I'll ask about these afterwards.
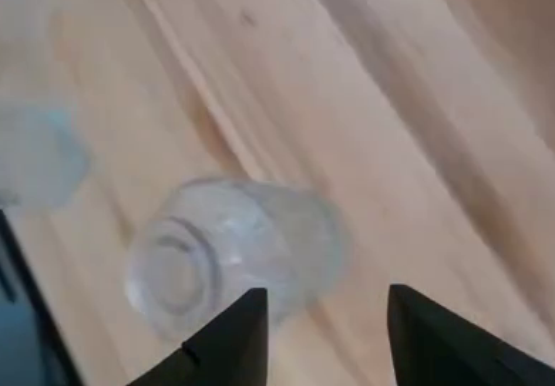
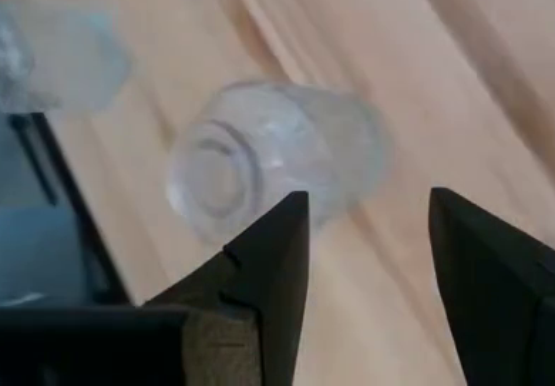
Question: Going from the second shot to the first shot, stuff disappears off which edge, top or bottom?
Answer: Bottom

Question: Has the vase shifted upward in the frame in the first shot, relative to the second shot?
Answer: No

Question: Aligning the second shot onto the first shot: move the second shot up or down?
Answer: Down

